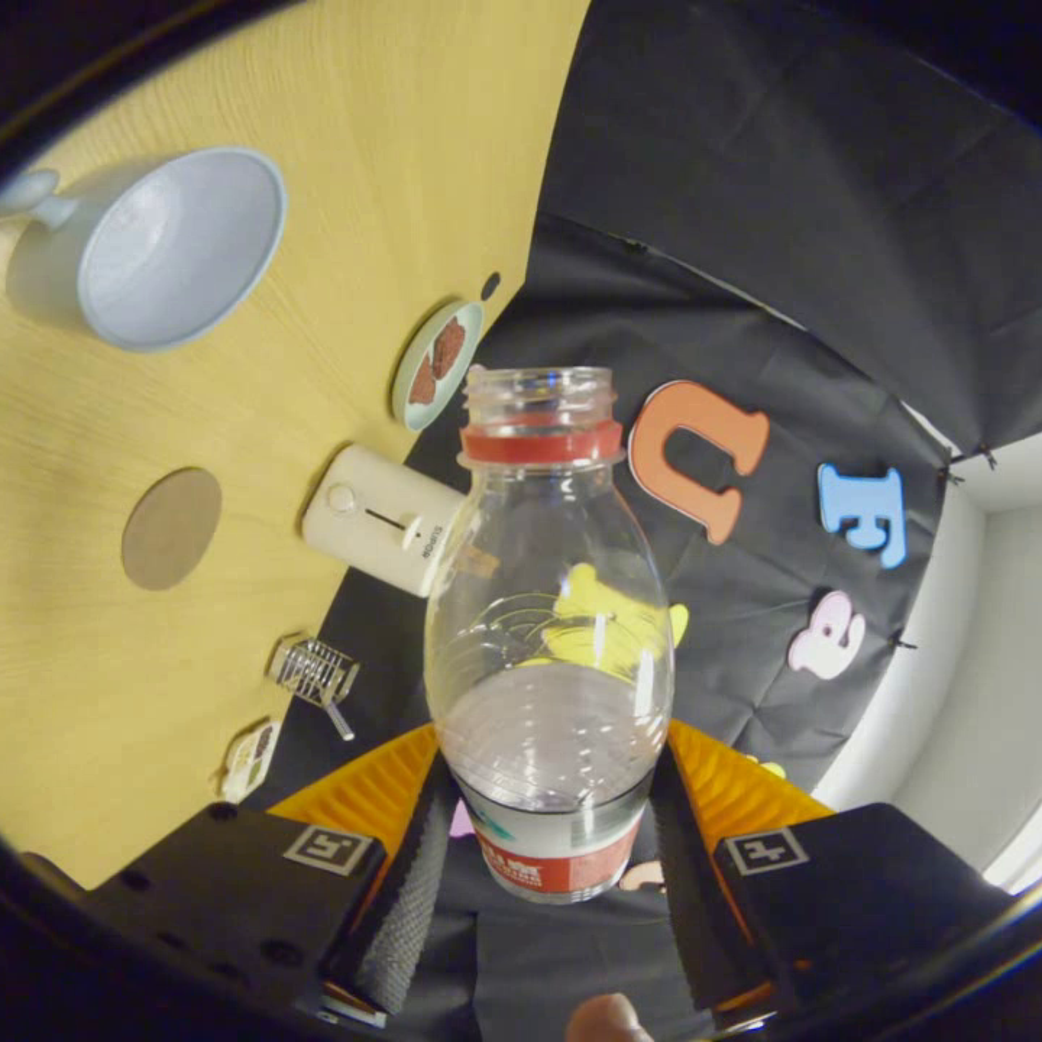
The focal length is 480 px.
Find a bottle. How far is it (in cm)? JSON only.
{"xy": [547, 634], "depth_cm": 8.9}
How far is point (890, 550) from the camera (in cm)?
114.3
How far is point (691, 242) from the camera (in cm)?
81.1
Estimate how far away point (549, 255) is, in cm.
86.1
